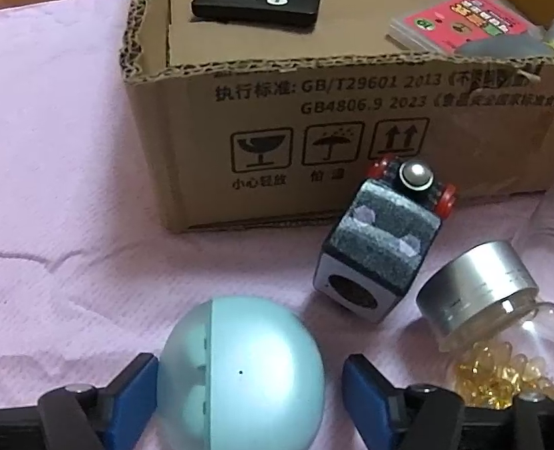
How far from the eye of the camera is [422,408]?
0.094 m

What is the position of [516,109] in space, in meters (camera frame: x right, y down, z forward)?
(0.087, -0.042, 0.163)

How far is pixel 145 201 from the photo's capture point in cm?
19.9

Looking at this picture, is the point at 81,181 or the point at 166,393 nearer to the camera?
the point at 166,393

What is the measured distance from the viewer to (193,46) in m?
0.237

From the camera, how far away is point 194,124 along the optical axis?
0.480 feet

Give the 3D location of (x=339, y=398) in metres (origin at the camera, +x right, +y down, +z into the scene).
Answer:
(0.021, 0.056, 0.155)

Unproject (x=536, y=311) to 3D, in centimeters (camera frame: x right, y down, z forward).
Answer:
(7.9, 2.5, 13.6)

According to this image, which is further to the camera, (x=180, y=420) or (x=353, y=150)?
(x=353, y=150)

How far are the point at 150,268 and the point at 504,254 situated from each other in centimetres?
12.5

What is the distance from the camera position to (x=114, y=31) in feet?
0.916

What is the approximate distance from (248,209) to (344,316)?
0.172ft

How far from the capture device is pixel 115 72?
253 mm

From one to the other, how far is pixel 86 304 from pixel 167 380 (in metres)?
0.053

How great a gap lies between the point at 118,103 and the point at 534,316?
20.7cm

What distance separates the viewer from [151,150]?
152 millimetres

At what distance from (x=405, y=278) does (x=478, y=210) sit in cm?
9.2

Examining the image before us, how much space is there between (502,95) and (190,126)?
0.105 meters

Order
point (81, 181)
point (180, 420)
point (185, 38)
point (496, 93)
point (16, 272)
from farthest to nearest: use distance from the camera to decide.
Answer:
point (185, 38), point (81, 181), point (16, 272), point (496, 93), point (180, 420)

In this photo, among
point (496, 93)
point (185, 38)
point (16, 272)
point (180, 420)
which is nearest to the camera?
point (180, 420)

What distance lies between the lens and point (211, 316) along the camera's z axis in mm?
143

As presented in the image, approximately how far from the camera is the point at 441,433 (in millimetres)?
82

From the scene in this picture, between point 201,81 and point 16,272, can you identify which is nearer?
point 201,81
